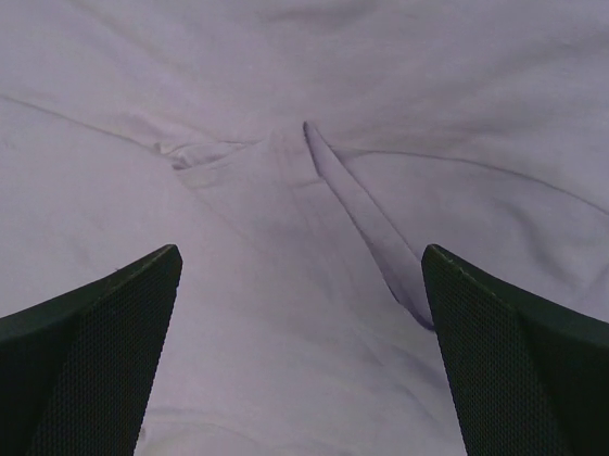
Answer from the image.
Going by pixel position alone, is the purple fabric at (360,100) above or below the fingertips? above
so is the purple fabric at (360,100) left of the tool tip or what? no
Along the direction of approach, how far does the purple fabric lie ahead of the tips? roughly 0.085 metres
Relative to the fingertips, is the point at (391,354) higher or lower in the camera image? lower
